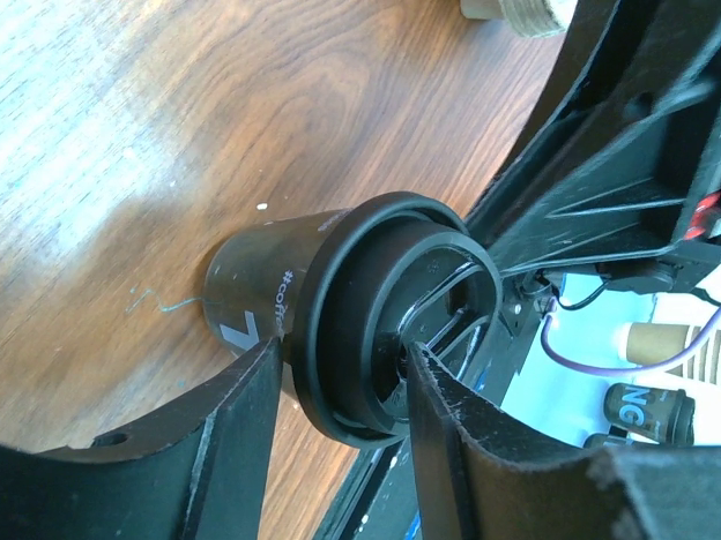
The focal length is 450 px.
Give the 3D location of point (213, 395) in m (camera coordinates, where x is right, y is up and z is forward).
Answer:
(-0.032, -0.027, 0.097)

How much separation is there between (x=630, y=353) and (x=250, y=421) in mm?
740

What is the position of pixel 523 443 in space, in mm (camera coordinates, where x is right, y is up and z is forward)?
(26, -27, 70)

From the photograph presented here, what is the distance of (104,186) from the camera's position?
0.568 ft

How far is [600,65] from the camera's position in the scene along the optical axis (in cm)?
15.8

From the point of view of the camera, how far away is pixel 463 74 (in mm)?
340

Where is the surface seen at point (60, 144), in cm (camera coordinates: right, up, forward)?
(-10.8, 4.5, 16.2)

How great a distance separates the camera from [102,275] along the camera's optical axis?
0.576 ft

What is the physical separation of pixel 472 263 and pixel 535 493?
11.4 cm

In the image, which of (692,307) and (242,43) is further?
(692,307)

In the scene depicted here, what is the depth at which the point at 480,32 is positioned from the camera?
350 millimetres

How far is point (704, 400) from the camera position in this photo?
62.7 centimetres

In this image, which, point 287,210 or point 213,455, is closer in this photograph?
point 213,455

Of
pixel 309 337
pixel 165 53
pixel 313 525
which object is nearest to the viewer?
pixel 309 337

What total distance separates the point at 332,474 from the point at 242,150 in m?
0.199

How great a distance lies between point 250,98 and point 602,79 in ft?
0.492

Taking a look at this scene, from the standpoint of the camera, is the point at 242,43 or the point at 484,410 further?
the point at 242,43

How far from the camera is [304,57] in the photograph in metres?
0.234

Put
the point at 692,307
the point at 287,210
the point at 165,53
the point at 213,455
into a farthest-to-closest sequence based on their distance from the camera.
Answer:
the point at 692,307 → the point at 287,210 → the point at 165,53 → the point at 213,455

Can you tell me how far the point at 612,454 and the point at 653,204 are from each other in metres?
0.161

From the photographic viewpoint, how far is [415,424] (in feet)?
0.391

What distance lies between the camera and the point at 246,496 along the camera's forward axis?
104 millimetres

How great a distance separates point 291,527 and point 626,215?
240 millimetres
